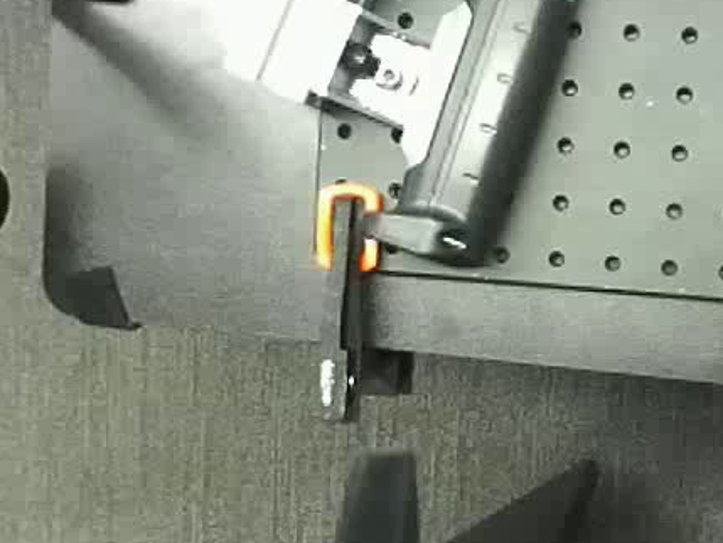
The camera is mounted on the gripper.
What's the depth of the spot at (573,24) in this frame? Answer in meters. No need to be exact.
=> Approximately 0.55 meters.
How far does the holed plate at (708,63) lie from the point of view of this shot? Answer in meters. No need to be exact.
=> Approximately 0.53 meters.
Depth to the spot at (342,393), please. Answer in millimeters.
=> Approximately 572 millimeters.
